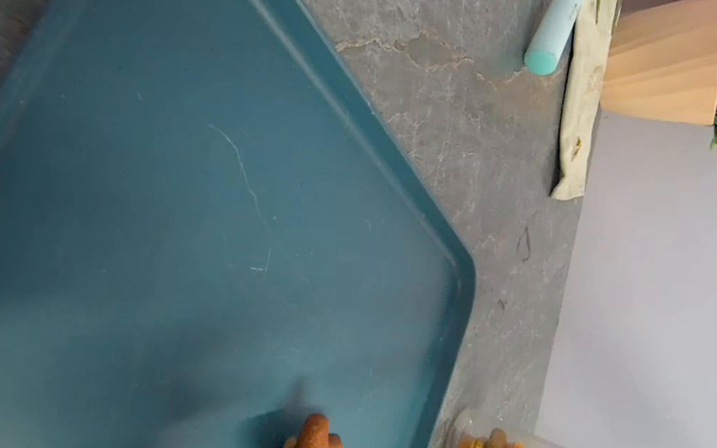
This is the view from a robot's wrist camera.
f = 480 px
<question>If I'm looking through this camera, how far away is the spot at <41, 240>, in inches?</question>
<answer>4.6 in</answer>
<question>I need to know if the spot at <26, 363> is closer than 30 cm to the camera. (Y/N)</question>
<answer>Y</answer>
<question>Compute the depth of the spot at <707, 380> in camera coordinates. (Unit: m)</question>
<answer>0.641 m</answer>
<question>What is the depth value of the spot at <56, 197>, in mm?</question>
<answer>118 mm</answer>
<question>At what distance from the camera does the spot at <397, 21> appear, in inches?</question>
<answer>9.4 in</answer>
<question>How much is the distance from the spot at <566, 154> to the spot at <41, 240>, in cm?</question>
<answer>50.3 cm</answer>
